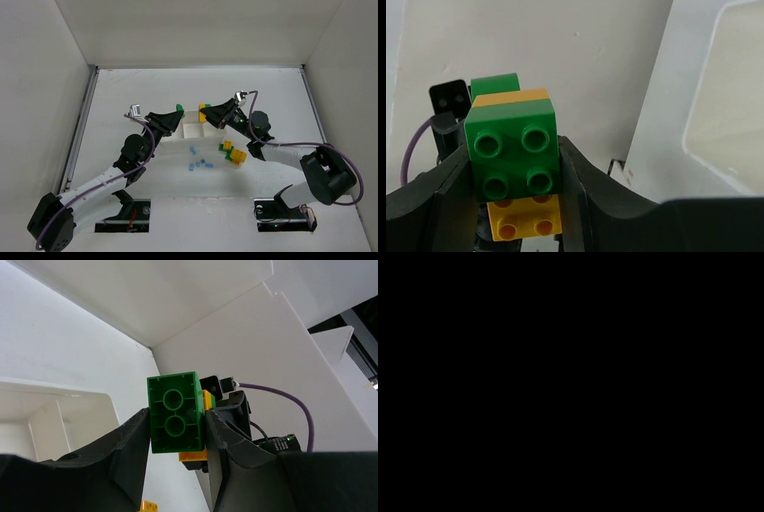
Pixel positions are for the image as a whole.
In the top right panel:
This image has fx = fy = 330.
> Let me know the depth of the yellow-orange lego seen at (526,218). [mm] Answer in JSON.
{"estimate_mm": 133}
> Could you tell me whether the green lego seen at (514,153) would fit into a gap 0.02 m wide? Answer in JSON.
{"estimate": false}
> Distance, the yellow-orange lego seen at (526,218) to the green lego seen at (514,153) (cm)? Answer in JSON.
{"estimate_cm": 3.6}
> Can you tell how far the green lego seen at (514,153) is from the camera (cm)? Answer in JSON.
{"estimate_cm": 11.4}
